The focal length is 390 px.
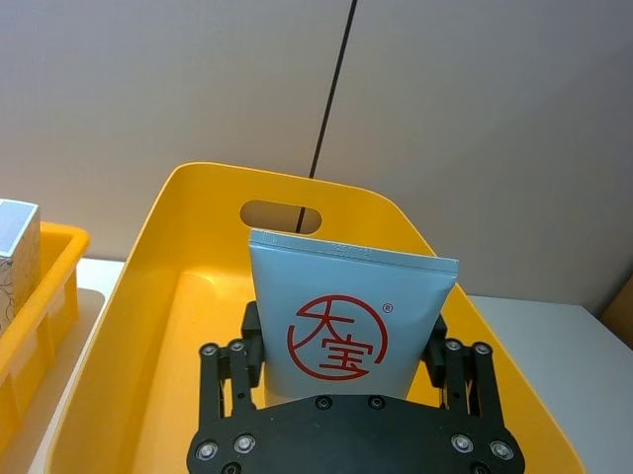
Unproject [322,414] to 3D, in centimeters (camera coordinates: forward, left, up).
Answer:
(11.5, -0.1, -5.3)

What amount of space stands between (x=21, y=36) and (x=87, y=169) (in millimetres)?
104

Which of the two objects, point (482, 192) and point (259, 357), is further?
point (482, 192)

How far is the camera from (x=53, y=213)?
35.0 cm

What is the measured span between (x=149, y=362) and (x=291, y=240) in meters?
0.199

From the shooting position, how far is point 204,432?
11.1 centimetres

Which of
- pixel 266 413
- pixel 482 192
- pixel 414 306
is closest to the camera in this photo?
pixel 266 413

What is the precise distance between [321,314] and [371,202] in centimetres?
24.6

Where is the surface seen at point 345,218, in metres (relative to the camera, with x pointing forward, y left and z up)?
(0.388, -0.027, 0.018)

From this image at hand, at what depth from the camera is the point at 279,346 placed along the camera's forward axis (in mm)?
152

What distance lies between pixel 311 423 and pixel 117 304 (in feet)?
0.387

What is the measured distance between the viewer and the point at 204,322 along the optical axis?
342 mm

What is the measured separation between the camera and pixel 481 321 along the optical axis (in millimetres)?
233

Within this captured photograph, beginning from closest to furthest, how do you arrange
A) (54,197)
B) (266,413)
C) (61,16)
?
1. (266,413)
2. (61,16)
3. (54,197)

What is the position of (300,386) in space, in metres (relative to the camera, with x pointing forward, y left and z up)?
(0.156, 0.007, -0.060)

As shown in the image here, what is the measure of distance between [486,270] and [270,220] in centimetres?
26.8

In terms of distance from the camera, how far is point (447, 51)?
0.331m

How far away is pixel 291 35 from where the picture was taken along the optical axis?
0.307 m

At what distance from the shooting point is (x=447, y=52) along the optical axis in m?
0.331

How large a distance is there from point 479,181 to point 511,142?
1.87 inches

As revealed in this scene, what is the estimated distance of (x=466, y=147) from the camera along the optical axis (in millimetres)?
380

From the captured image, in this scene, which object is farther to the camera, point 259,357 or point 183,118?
point 183,118

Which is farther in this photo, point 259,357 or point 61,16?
point 61,16
